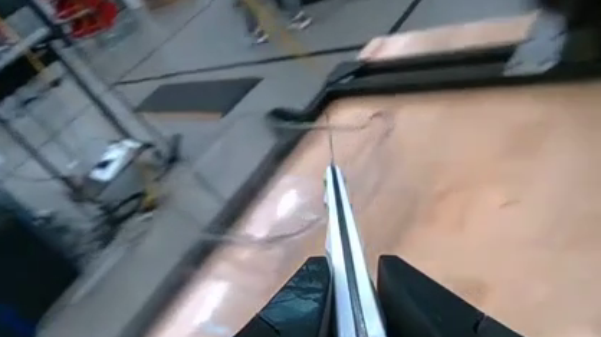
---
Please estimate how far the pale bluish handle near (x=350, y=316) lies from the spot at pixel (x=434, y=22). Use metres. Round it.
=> I get 2.8 m.
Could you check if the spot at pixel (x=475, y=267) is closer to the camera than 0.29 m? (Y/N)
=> N
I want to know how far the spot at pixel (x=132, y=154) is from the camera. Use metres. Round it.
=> I'd say 3.0 m.
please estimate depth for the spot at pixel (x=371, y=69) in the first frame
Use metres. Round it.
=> About 0.7 m.
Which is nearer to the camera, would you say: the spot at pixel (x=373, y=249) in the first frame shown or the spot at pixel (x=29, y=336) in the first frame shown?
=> The spot at pixel (x=373, y=249) in the first frame shown sits closer.
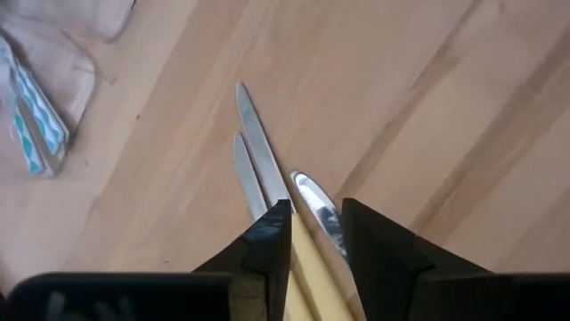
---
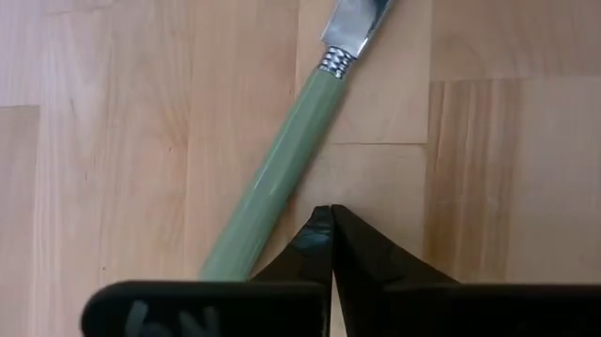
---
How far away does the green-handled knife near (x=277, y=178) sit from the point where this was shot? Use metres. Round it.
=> It's 0.1 m away.
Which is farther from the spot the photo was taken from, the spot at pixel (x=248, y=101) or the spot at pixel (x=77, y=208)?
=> The spot at pixel (x=77, y=208) is the farther one.
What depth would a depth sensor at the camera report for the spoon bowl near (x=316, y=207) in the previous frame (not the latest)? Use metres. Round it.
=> Maybe 0.2 m.
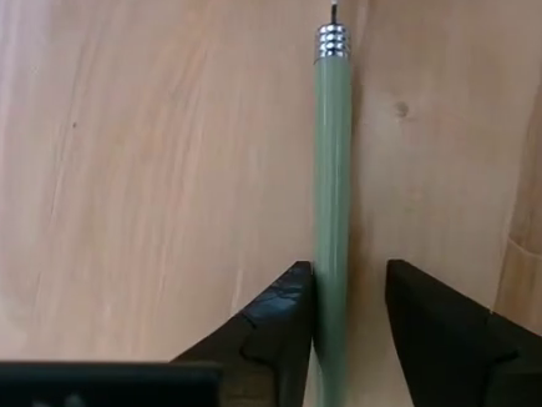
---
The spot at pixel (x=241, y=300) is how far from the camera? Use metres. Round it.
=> 0.1 m from the camera.
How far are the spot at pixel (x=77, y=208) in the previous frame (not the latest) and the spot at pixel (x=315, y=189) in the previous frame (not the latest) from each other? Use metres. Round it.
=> Around 0.1 m, point to point.
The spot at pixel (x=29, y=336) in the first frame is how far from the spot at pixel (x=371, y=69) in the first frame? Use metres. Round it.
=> Best guess: 2.3 m.
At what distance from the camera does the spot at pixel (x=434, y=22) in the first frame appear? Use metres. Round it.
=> The spot at pixel (x=434, y=22) in the first frame sits about 2.7 m away.
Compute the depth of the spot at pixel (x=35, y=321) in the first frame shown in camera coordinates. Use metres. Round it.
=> Somewhere near 2.2 m.
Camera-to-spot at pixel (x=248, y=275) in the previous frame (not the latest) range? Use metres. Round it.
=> 0.1 m from the camera.
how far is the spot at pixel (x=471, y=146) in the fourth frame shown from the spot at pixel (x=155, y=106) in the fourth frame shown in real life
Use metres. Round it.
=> They're about 0.1 m apart.
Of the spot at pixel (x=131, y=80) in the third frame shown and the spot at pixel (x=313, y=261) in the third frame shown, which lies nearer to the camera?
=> The spot at pixel (x=313, y=261) in the third frame shown sits closer.
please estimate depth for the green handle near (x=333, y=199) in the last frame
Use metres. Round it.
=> Looks like 0.1 m.
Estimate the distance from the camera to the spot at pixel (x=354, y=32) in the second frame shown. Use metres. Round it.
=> That's 0.2 m.
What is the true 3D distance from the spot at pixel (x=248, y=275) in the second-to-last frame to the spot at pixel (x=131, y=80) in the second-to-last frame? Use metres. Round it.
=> 0.1 m
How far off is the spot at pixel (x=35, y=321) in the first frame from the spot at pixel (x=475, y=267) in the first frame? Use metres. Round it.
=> 2.4 m or so.
